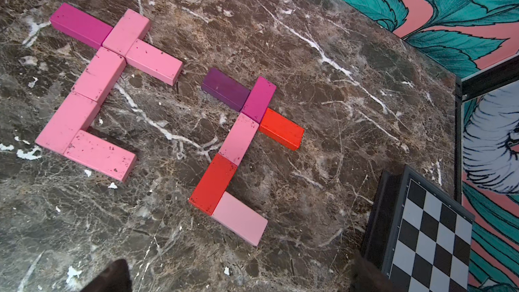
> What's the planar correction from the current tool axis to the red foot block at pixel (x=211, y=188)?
left by 33 millimetres, down by 74 millimetres
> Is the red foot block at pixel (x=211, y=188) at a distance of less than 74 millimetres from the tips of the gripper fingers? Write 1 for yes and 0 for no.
0
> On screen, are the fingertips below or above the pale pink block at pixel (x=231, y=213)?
below
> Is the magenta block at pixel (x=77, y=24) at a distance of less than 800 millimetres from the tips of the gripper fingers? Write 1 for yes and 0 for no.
1
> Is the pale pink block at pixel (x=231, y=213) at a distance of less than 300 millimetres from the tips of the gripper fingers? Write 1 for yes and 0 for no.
1
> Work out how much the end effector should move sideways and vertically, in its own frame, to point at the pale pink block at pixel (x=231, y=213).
left by 10 millimetres, down by 96 millimetres
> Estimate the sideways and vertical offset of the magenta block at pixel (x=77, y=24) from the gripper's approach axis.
left by 192 millimetres, up by 81 millimetres
